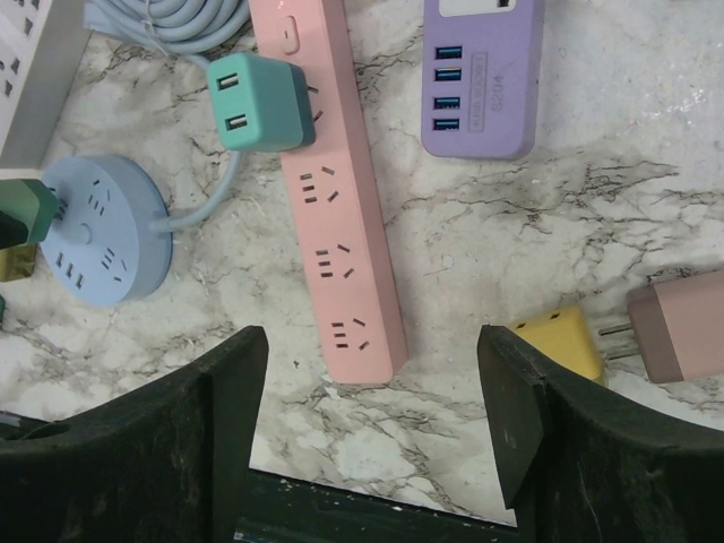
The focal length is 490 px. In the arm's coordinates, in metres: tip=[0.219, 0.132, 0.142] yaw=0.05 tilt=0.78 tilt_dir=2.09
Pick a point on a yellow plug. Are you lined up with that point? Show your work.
Yellow plug: at (553, 330)
Spot straight below the gripper: (481, 264)
Gap right in the picture ≈ 0.042 m
Gap up in the picture ≈ -0.025 m
Picture right, in the arm's axes = (cos(yaw), sin(yaw)) = (cos(0.05), sin(0.05)) = (0.999, 0.050)
Picture up, in the arm's axes = (-sin(yaw), cos(yaw)) = (-0.050, 0.999)
Move = gap right × picture right + gap up × picture up = 0.042 × (0.999, 0.050) + (-0.025) × (-0.050, 0.999) = (0.043, -0.023) m
New position = tip + move = (0.219, 0.132) + (0.043, -0.023) = (0.262, 0.109) m
Distance to move = √(0.043² + (-0.023)²) = 0.049 m
Lined up (within 0.02 m)? 0.049 ≥ 0.02, so no
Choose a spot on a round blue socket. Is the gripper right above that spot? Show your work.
Round blue socket: at (108, 255)
Spot straight below the gripper: (481, 264)
Gap right in the picture ≈ -0.257 m
Gap up in the picture ≈ -0.005 m
Picture right, in the arm's axes = (cos(yaw), sin(yaw)) = (cos(0.05), sin(0.05)) = (0.999, 0.050)
Picture up, in the arm's axes = (-sin(yaw), cos(yaw)) = (-0.050, 0.999)
Move = gap right × picture right + gap up × picture up = -0.257 × (0.999, 0.050) + (-0.005) × (-0.050, 0.999) = (-0.256, -0.018) m
New position = tip + move = (0.219, 0.132) + (-0.256, -0.018) = (-0.037, 0.114) m
Distance to move = √((-0.256)² + (-0.018)²) = 0.257 m
Lined up (within 0.02 m)? 0.257 ≥ 0.02, so no
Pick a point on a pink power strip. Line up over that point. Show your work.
Pink power strip: at (301, 25)
Spot straight below the gripper: (481, 264)
Gap right in the picture ≈ -0.088 m
Gap up in the picture ≈ 0.123 m
Picture right, in the arm's axes = (cos(yaw), sin(yaw)) = (cos(0.05), sin(0.05)) = (0.999, 0.050)
Picture up, in the arm's axes = (-sin(yaw), cos(yaw)) = (-0.050, 0.999)
Move = gap right × picture right + gap up × picture up = -0.088 × (0.999, 0.050) + 0.123 × (-0.050, 0.999) = (-0.094, 0.118) m
New position = tip + move = (0.219, 0.132) + (-0.094, 0.118) = (0.125, 0.250) m
Distance to move = √((-0.094)² + 0.118²) = 0.151 m
Lined up before the move (within 0.02 m)? 0.151 ≥ 0.02, so no
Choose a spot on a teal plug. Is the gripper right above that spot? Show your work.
Teal plug: at (257, 84)
Spot straight below the gripper: (481, 264)
Gap right in the picture ≈ -0.086 m
Gap up in the picture ≈ 0.088 m
Picture right, in the arm's axes = (cos(yaw), sin(yaw)) = (cos(0.05), sin(0.05)) = (0.999, 0.050)
Picture up, in the arm's axes = (-sin(yaw), cos(yaw)) = (-0.050, 0.999)
Move = gap right × picture right + gap up × picture up = -0.086 × (0.999, 0.050) + 0.088 × (-0.050, 0.999) = (-0.090, 0.084) m
New position = tip + move = (0.219, 0.132) + (-0.090, 0.084) = (0.129, 0.216) m
Distance to move = √((-0.090)² + 0.084²) = 0.123 m
Lined up (within 0.02 m)? 0.123 ≥ 0.02, so no
